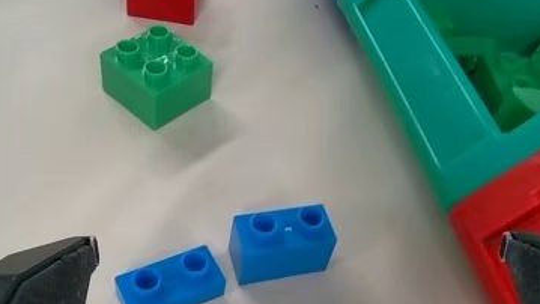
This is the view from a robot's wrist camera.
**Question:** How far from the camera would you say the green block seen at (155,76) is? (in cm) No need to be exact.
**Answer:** 24 cm

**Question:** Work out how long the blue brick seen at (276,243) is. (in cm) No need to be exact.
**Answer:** 4 cm

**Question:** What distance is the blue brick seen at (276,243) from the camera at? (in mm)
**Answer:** 201 mm

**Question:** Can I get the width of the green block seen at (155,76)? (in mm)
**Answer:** 43 mm

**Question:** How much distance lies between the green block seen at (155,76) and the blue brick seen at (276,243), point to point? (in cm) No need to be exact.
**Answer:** 9 cm

